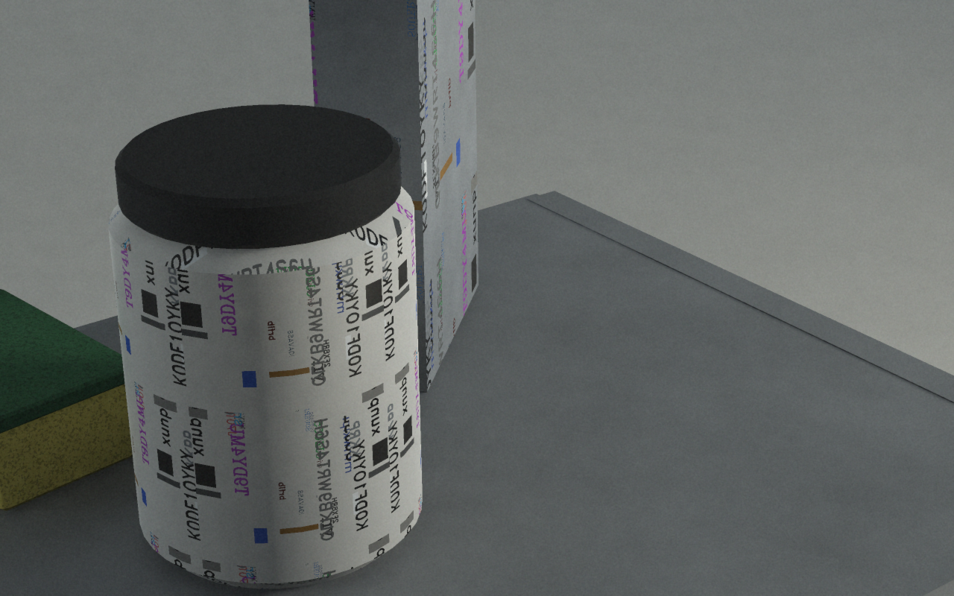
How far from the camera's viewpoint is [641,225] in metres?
1.567

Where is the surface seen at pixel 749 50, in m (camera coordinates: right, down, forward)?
(0.308, -0.280, 2.027)

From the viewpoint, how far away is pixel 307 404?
1.662 feet

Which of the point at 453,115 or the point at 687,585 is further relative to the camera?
the point at 453,115

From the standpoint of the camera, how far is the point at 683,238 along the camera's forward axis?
1.539 metres

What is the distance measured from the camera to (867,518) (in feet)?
1.867

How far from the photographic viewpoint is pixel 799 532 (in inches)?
22.12

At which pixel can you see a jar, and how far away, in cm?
[269,342], 49.6 cm

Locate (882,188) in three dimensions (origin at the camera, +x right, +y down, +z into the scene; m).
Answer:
(0.371, -0.100, 1.639)

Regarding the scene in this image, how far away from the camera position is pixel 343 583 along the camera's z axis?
539mm

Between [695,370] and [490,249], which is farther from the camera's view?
[490,249]

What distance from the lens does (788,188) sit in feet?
5.385

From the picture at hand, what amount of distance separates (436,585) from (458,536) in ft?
0.092

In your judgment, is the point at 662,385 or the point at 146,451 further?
the point at 662,385

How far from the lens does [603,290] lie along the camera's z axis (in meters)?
0.727

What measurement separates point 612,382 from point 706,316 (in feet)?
0.225

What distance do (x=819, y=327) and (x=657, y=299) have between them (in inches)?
2.61

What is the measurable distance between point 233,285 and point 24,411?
0.119m
